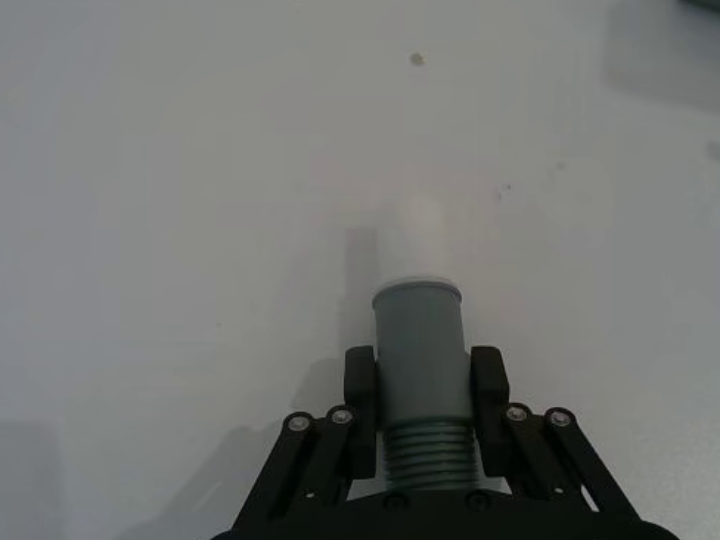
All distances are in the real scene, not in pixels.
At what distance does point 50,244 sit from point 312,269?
90 millimetres

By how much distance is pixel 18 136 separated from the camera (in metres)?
0.226

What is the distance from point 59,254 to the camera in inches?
7.94

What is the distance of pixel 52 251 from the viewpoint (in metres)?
0.202

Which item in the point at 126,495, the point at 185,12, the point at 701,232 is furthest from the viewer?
the point at 185,12

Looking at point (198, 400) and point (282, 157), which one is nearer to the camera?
point (198, 400)

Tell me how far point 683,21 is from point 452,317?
16.7 cm

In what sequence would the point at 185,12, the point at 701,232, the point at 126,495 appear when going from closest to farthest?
1. the point at 126,495
2. the point at 701,232
3. the point at 185,12

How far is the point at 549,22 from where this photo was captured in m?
0.231

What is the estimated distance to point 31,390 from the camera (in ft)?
0.589

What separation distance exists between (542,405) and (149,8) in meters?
0.216

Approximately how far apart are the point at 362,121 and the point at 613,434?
0.137 metres

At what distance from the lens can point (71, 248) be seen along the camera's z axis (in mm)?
203

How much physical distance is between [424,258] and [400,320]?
0.032m

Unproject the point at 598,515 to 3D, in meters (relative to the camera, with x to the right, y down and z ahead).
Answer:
(0.043, 0.044, 0.099)

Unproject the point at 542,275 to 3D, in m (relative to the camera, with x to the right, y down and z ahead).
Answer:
(0.060, 0.002, 0.188)

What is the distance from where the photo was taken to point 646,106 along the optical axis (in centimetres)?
21.1

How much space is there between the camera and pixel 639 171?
200 mm

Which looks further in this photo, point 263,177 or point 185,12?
point 185,12

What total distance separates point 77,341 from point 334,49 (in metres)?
0.140

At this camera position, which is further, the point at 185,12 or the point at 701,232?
the point at 185,12

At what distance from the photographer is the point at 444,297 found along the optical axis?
0.161 meters

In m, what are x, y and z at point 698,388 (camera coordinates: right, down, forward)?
(0.103, 0.036, 0.168)
